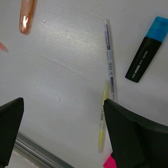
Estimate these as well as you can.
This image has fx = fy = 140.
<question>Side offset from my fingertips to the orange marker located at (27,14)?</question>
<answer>Close to 0.081 meters to the left.</answer>
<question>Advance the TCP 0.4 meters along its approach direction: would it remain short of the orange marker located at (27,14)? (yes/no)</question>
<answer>No.</answer>
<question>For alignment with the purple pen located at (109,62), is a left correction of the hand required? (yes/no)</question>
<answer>No.</answer>
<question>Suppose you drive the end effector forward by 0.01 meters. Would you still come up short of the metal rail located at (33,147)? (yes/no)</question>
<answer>Yes.</answer>
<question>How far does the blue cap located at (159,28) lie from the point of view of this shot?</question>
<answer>0.210 meters.</answer>
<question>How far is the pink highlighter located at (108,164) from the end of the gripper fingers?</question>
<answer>0.215 meters.</answer>
